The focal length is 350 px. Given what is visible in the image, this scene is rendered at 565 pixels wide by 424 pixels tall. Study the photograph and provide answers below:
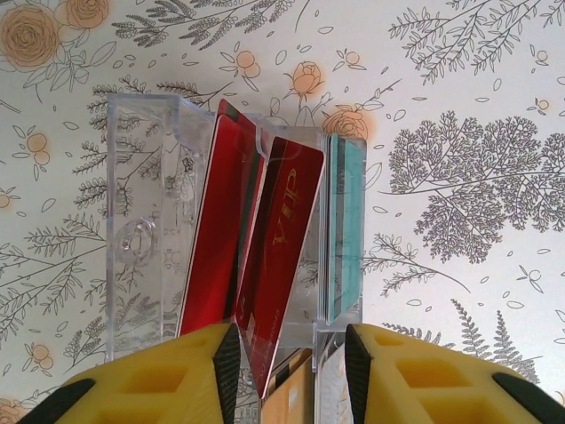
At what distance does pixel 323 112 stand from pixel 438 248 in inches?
4.18

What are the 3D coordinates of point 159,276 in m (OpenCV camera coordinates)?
(-0.076, 0.040, 0.213)

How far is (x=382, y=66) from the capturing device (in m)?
0.20

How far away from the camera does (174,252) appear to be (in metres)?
0.21

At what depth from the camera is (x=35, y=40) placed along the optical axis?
0.21 meters

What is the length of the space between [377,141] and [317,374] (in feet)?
0.43

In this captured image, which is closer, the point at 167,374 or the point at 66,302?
the point at 167,374

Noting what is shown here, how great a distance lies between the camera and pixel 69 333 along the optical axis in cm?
21.6

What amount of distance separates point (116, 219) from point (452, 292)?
209 millimetres

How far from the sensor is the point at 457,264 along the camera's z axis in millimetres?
205

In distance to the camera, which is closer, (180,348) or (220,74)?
(180,348)

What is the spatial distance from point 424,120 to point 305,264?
0.11 metres

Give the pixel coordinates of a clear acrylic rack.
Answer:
(140, 222)

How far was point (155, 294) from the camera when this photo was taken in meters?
0.21

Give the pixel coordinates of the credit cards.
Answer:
(278, 257)

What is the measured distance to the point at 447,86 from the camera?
20.3 centimetres

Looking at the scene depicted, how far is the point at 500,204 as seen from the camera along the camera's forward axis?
0.665 ft

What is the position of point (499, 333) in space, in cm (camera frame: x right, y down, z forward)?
(13.0, 7.3, 20.4)

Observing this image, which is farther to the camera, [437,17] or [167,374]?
[437,17]
